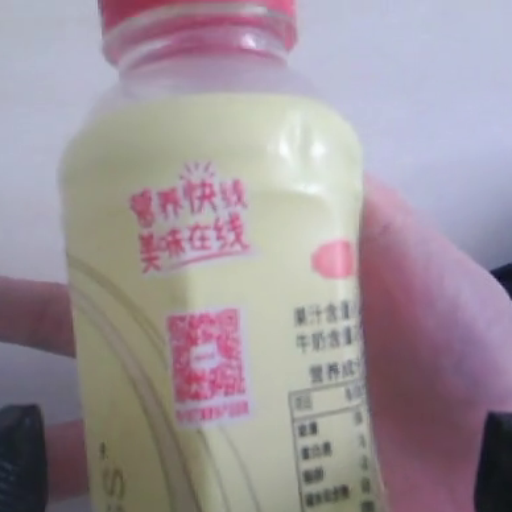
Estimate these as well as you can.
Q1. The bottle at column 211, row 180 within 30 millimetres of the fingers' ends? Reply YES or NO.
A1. NO

